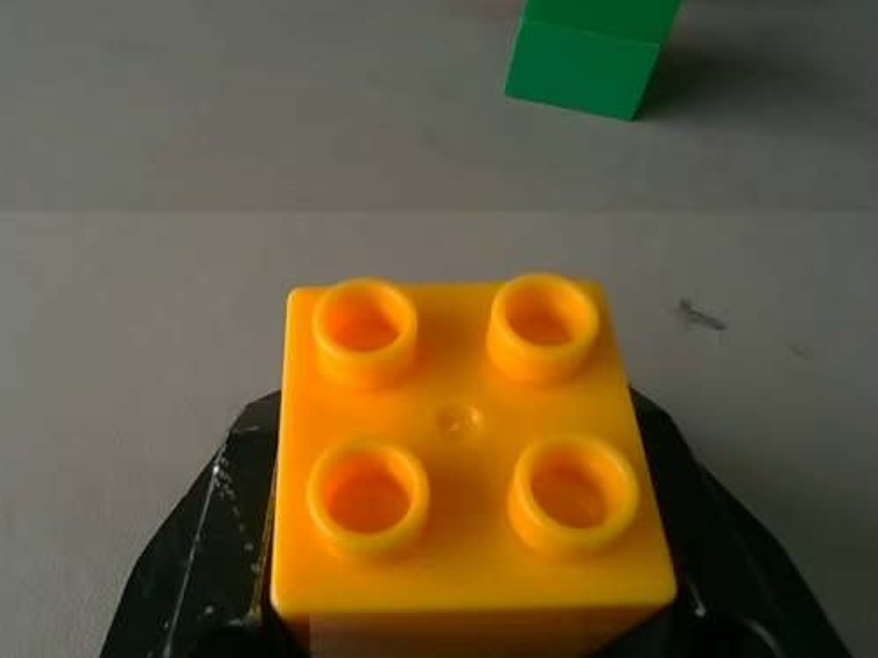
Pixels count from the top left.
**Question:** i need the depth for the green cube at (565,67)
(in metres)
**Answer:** About 0.165 metres.

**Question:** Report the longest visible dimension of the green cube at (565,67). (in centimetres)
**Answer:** I'd say 3.2 centimetres.

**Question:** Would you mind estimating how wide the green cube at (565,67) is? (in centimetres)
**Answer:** 1.9 centimetres or so.

